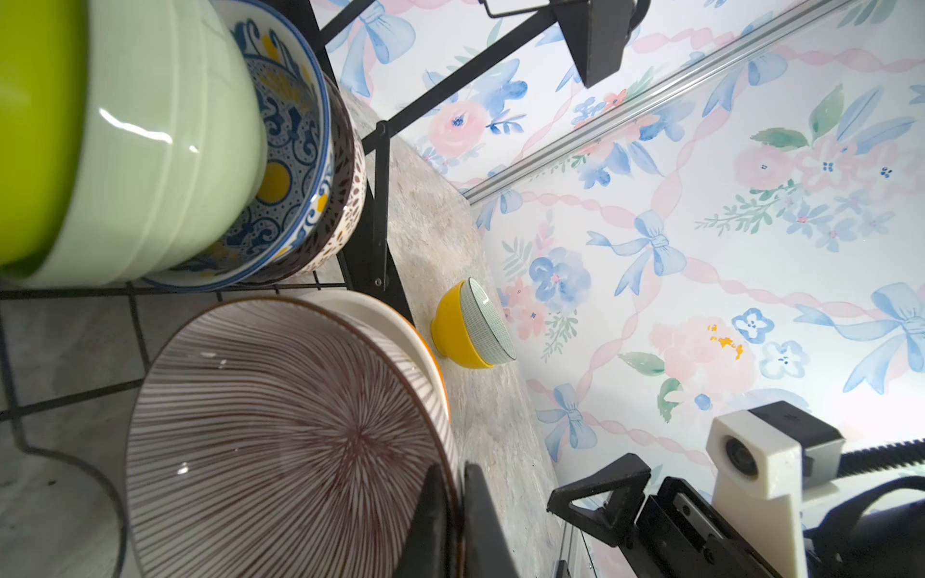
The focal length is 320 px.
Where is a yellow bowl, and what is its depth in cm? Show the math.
Location: (450, 330)
Edges: (444, 295), (467, 367)
Apparent size = √((467 - 444)² + (367 - 295)²) = 76 px
Physical size ≈ 8.5 cm
Distance = focal length × physical size / apparent size = 320 × 8.5 / 76 = 35.8 cm
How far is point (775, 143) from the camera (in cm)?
61.6
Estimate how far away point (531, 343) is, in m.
0.770
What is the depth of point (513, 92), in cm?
57.3
